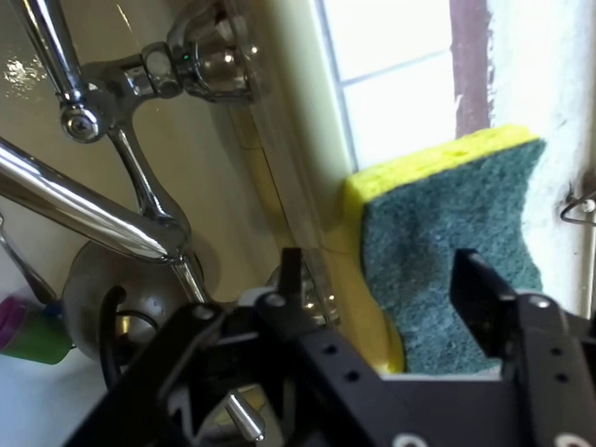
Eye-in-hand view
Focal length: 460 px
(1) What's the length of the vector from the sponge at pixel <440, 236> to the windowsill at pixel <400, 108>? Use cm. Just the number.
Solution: 5.0
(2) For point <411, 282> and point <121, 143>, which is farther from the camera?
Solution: point <121, 143>
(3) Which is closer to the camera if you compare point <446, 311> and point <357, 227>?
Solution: point <357, 227>
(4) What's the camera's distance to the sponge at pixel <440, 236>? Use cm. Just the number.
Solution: 17.1
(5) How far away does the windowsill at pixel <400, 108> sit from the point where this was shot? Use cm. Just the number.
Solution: 16.6
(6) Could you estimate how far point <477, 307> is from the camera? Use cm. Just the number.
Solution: 14.6
